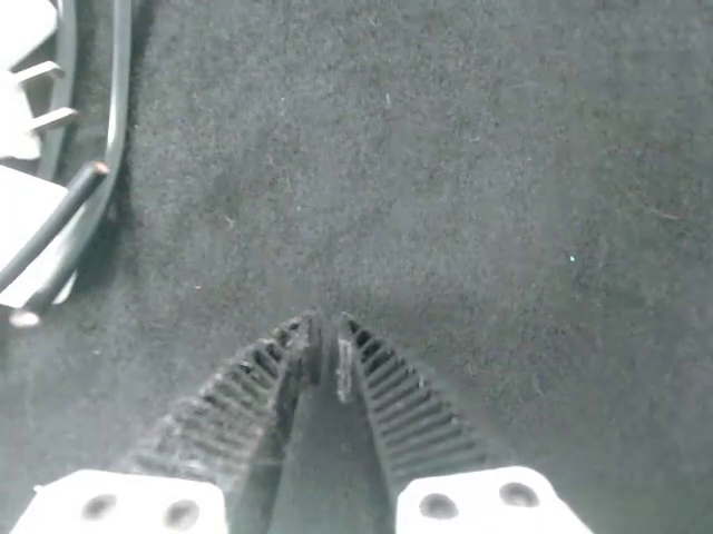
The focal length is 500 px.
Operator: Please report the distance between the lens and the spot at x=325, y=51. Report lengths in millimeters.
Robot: 145 millimeters
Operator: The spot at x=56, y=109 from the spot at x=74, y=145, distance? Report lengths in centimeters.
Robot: 1 centimeter
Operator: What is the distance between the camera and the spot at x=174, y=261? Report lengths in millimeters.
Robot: 139 millimeters
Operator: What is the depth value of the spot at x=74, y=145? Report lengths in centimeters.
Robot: 14 centimeters
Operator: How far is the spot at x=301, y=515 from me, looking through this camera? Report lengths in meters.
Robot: 0.13 meters
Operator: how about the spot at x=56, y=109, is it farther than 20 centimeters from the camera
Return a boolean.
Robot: false
